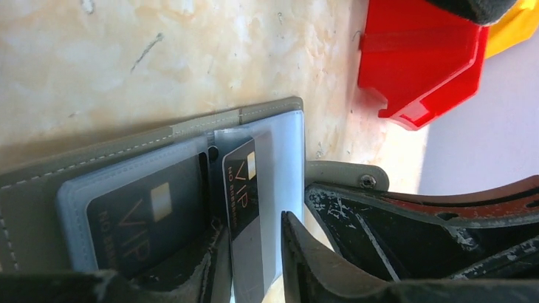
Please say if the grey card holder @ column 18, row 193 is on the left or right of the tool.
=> Left.
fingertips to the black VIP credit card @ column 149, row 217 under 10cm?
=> Yes.
